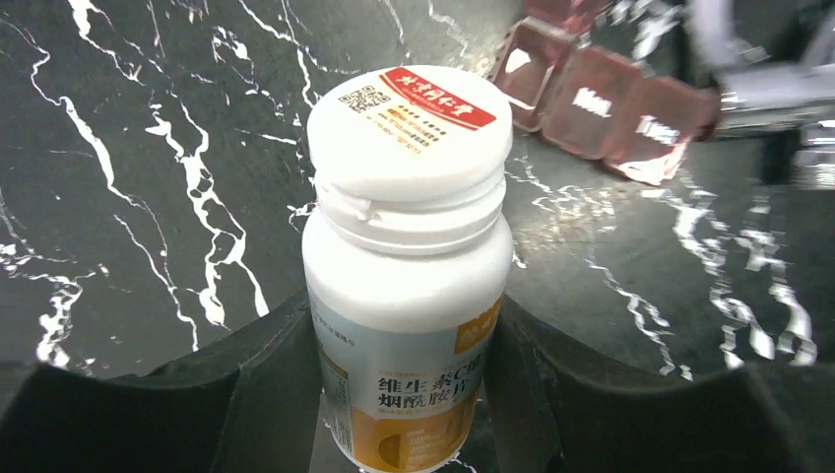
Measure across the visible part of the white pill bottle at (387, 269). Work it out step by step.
Physical size ≈ 4.4 cm
Opposite edges: (305, 269), (509, 269)
Apparent size = 509 - 305 = 204 px
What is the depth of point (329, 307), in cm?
9.2
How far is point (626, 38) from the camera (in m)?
0.185
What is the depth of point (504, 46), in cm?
17.6
